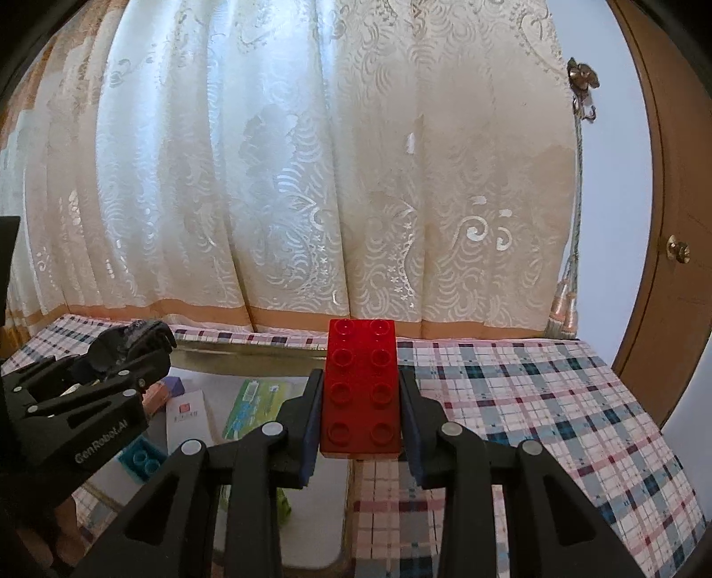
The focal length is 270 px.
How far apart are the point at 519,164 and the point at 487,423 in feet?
0.938

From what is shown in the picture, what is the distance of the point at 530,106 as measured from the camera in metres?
0.207

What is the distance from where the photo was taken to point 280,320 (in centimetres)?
38.3

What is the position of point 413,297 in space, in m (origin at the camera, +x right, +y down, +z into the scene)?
(0.070, -0.011, 0.346)

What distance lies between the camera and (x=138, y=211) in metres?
0.326

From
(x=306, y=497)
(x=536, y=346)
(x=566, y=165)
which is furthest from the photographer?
(x=536, y=346)

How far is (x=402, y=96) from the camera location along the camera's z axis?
0.232m

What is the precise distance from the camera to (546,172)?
0.245 m

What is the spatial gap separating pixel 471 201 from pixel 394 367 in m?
0.247

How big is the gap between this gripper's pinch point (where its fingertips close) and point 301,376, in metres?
0.160

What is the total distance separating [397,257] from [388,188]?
0.276 ft

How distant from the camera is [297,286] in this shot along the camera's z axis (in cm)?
35.3

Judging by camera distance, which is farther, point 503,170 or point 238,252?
point 238,252

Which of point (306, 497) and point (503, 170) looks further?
point (503, 170)

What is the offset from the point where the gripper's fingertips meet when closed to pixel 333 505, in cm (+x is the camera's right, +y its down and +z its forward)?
(-1.9, 10.3, 2.5)

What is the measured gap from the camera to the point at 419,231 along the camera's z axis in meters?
0.305

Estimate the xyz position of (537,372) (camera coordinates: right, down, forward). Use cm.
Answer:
(22.9, 8.5, 29.1)

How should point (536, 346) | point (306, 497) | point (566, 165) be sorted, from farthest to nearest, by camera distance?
point (536, 346), point (566, 165), point (306, 497)

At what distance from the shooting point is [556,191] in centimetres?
25.5

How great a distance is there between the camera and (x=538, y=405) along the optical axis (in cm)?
23.9

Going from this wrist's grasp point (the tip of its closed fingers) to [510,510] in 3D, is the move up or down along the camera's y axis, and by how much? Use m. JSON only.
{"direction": "down", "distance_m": 0.020}

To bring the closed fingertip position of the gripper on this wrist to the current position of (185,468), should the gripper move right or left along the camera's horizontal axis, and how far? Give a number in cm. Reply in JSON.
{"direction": "left", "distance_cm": 4.8}

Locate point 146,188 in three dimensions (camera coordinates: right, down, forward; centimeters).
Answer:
(-35.6, -19.7, 32.1)

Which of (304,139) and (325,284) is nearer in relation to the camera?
(304,139)

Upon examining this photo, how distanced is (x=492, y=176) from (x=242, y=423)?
35.0cm

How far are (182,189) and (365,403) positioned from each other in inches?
14.00

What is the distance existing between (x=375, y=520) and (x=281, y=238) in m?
0.310
